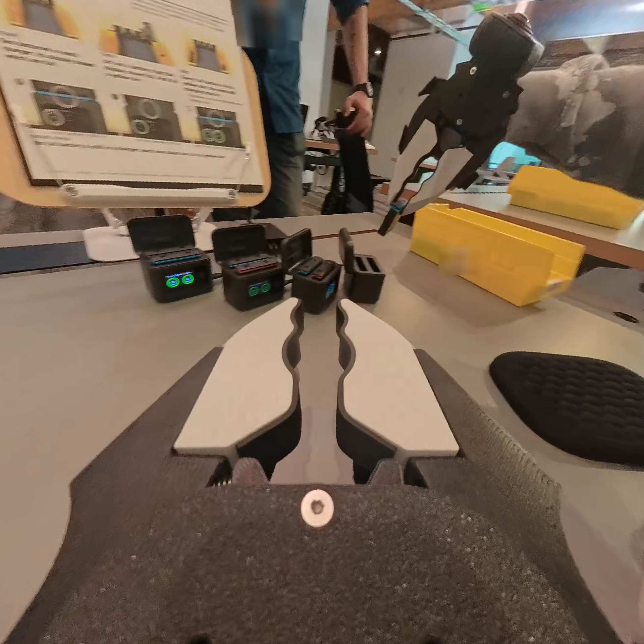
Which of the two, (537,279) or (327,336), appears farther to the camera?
(537,279)

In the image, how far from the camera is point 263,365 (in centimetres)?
8.6

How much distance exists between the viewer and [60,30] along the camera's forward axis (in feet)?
1.015

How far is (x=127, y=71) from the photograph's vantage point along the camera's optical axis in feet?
1.131

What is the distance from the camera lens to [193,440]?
0.209 ft

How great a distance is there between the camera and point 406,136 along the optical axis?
1.012 feet

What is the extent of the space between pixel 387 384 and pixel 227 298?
1.021 ft

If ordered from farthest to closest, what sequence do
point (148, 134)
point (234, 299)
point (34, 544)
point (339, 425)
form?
point (148, 134)
point (234, 299)
point (34, 544)
point (339, 425)

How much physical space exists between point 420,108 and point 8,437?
0.466m

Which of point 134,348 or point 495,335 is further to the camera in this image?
point 495,335

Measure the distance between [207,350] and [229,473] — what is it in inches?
9.54

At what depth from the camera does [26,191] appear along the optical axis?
1.026 feet

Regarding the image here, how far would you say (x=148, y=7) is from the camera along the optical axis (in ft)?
1.143

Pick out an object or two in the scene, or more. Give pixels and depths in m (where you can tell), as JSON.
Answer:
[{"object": "yellow bin", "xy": [488, 258]}, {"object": "person", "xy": [282, 104], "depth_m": 0.888}]

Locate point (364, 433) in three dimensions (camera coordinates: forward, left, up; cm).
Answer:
(6.7, -1.1, -2.8)

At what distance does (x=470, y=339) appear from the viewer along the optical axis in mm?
362

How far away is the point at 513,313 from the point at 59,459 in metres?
0.562

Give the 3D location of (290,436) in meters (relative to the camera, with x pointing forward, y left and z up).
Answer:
(0.072, 0.008, -0.031)
